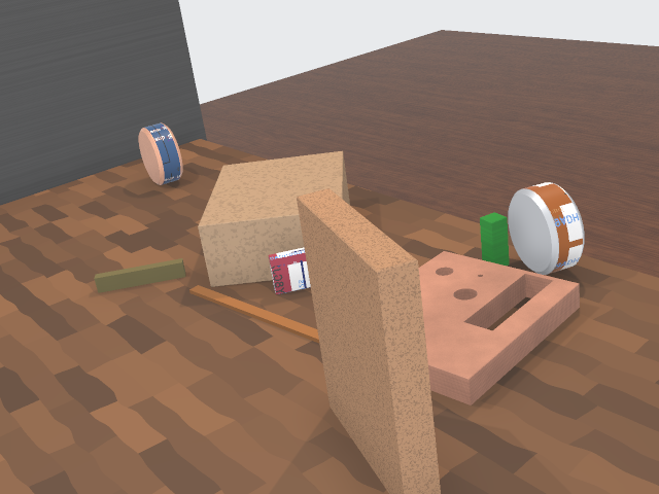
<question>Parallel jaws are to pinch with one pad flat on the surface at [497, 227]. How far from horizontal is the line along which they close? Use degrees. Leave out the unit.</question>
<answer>0</answer>
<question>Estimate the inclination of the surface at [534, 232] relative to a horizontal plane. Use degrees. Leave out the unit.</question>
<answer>90</answer>
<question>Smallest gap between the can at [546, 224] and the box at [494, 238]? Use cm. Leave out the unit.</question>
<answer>1</answer>
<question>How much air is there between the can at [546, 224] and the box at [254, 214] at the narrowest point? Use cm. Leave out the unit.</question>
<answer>16</answer>
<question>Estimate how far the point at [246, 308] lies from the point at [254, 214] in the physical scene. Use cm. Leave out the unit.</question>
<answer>10</answer>
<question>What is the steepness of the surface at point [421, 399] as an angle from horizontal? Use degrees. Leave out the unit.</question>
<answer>90</answer>
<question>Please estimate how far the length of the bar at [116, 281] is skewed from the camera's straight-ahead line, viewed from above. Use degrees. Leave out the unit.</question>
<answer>85</answer>
